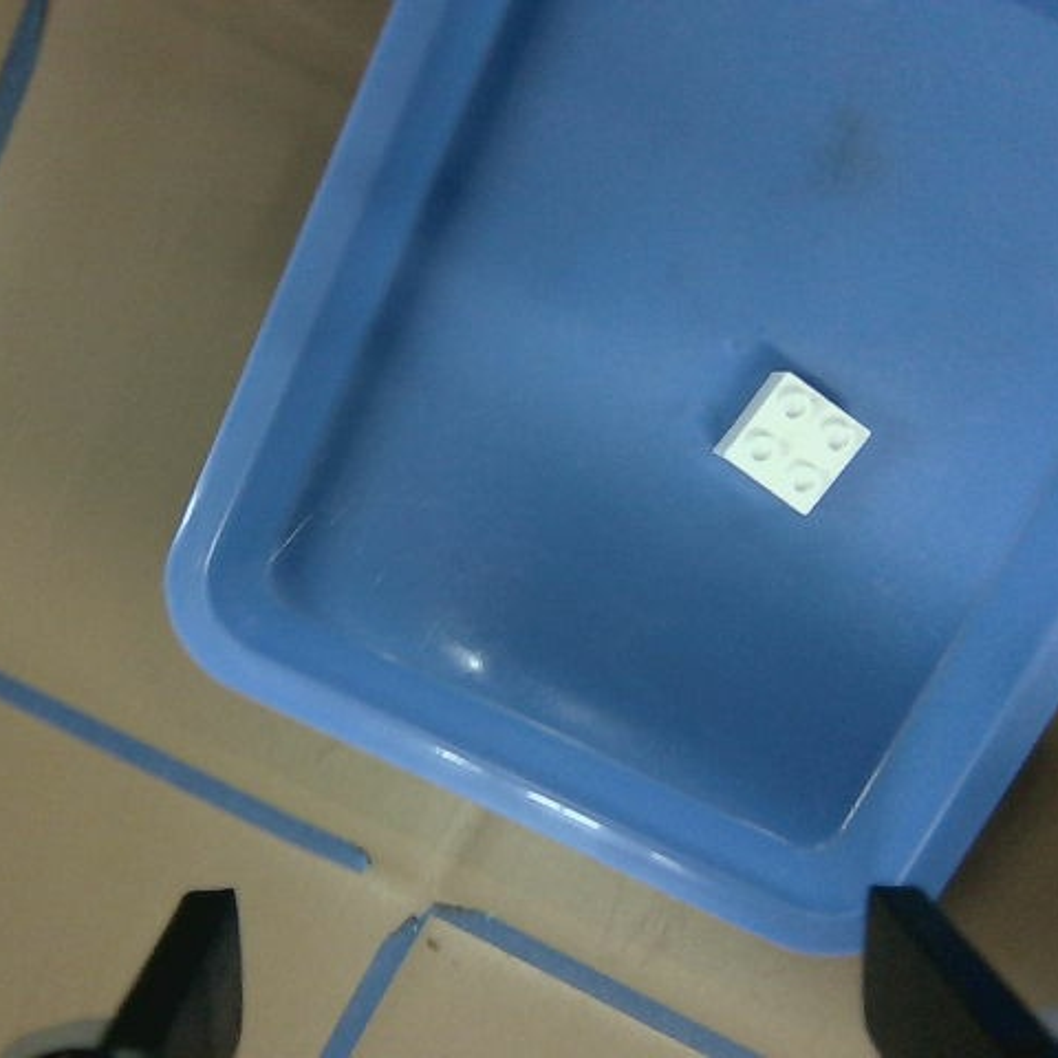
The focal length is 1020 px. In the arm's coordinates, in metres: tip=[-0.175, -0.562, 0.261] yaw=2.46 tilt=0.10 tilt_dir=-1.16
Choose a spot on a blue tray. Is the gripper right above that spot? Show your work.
Blue tray: at (468, 545)
Spot straight below the gripper: (569, 664)
Error right in the picture ≈ -0.033 m
Error up in the picture ≈ 0.041 m
Picture right, in the arm's axes = (cos(yaw), sin(yaw)) = (cos(2.46), sin(2.46)) = (-0.777, 0.630)
Picture up, in the arm's axes = (-sin(yaw), cos(yaw)) = (-0.630, -0.777)
Move = error right × picture right + error up × picture up = -0.033 × (-0.777, 0.630) + 0.041 × (-0.630, -0.777) = (0.000, -0.053) m
Target = tip + move = (-0.175, -0.562) + (0.000, -0.053) = (-0.175, -0.615) m
Distance to move = √(0.000² + (-0.053)²) = 0.053 m
Lined up (within 0.02 m)? 0.053 ≥ 0.02, so no
